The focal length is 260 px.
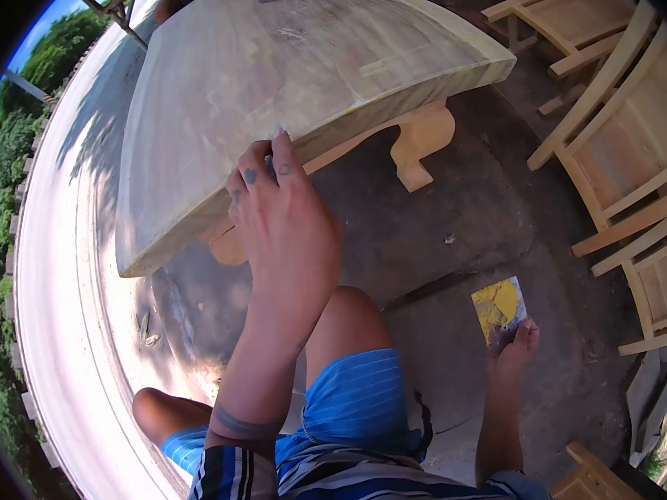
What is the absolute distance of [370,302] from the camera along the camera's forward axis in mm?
428

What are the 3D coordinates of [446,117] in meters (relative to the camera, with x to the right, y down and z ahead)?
(0.200, -0.245, 0.391)

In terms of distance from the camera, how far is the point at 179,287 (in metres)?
0.817

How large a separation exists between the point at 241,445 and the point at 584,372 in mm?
1074

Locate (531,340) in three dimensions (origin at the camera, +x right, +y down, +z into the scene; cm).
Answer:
(30.0, 13.6, 28.7)

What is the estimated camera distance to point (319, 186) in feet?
2.379

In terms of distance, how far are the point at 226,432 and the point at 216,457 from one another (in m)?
0.033

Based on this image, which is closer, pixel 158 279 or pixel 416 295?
pixel 416 295

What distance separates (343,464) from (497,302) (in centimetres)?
32.4

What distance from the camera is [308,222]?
0.166 m

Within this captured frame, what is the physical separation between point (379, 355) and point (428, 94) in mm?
382

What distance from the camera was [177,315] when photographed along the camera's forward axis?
795 millimetres

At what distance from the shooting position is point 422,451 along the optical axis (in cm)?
35.7

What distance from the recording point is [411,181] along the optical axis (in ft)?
2.054

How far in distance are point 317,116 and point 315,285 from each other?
18.3 cm

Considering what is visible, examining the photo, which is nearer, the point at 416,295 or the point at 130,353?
the point at 416,295

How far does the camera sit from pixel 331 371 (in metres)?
0.373

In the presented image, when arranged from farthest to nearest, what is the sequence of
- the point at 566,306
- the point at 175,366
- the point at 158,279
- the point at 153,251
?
the point at 175,366, the point at 158,279, the point at 566,306, the point at 153,251

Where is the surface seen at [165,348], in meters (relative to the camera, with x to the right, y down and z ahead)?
(-0.804, 0.449, 0.957)

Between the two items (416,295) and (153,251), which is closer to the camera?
(153,251)

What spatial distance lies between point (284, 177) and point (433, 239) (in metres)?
0.581

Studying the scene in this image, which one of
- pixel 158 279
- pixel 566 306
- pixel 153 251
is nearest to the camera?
pixel 153 251

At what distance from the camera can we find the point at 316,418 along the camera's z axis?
15.07 inches
